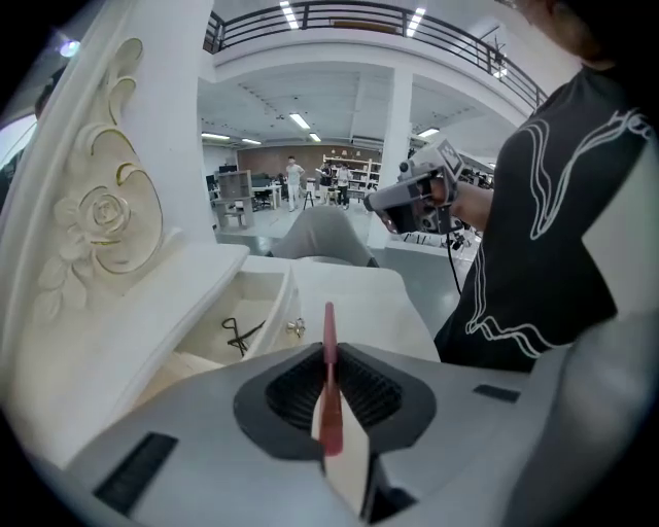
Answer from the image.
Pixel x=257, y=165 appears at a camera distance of 171.4in.
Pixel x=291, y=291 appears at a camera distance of 7.6in.
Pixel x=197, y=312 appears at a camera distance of 4.8in.
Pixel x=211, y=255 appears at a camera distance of 7.8in.
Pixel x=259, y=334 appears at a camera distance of 4.9in.
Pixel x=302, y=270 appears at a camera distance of 13.5in.
